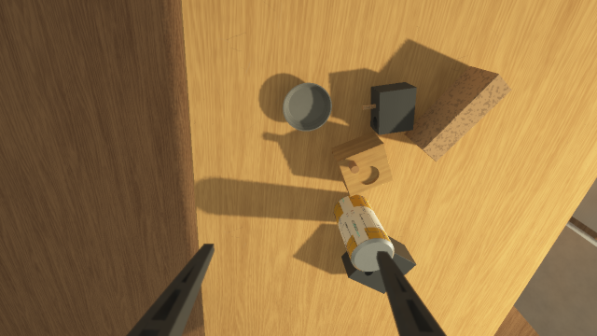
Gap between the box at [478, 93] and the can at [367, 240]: 4.9 inches
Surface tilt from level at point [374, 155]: 0°
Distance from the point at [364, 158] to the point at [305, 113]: 4.3 inches
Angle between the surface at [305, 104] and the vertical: 90°
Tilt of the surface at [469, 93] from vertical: 1°
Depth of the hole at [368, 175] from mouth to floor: 0.2 inches
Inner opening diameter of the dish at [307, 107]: 2.7 inches
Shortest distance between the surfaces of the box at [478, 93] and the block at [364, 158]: 1.8 inches
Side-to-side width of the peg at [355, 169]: 0.5 inches
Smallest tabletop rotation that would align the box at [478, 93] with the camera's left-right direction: 51°
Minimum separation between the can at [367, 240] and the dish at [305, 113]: 5.7 inches
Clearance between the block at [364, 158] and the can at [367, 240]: 1.1 inches
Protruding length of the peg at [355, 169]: 0.7 inches
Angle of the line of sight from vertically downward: 29°
